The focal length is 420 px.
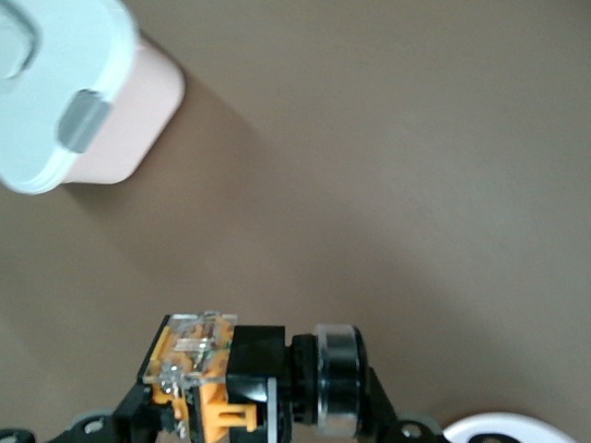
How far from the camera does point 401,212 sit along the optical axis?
0.486 meters

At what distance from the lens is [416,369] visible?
1.554 ft

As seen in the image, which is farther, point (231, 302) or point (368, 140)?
point (231, 302)

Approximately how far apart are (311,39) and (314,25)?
0.058 ft

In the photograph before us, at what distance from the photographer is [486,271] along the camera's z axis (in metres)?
0.455

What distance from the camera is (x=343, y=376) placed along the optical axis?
12.3 centimetres

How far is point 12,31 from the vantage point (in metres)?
0.449

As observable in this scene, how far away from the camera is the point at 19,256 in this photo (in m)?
0.666

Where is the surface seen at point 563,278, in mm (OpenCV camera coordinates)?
(276, 59, 433)

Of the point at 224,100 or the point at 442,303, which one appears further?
the point at 224,100

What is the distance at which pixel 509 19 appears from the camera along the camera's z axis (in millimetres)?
458

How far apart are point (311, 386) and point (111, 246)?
1.827ft

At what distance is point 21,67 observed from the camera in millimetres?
446

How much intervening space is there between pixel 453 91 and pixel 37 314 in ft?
2.208

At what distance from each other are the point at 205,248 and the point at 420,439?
0.481m

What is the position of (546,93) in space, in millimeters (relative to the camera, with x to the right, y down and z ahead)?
(264, -135, 445)

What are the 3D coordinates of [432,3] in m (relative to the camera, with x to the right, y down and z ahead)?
(0.156, -0.248, 0.484)

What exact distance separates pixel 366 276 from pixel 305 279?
7.5cm

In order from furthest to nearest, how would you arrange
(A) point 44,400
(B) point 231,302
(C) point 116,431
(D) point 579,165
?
(A) point 44,400 > (B) point 231,302 > (D) point 579,165 > (C) point 116,431

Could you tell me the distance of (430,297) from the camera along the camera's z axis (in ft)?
1.550

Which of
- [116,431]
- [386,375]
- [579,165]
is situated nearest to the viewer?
[116,431]

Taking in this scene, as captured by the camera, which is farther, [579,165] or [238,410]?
[579,165]

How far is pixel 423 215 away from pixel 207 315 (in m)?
0.381
